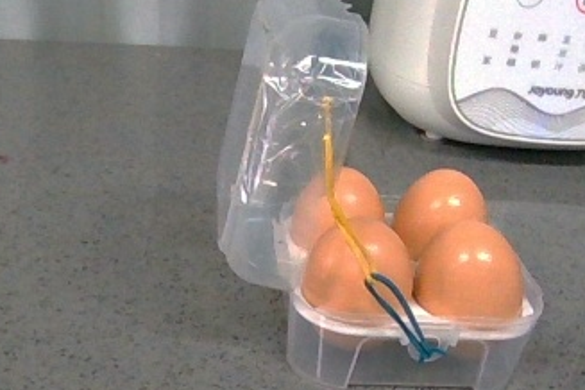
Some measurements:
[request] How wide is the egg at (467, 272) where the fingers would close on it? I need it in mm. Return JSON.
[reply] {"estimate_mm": 39}
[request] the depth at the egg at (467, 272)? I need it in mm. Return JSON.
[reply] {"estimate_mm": 266}
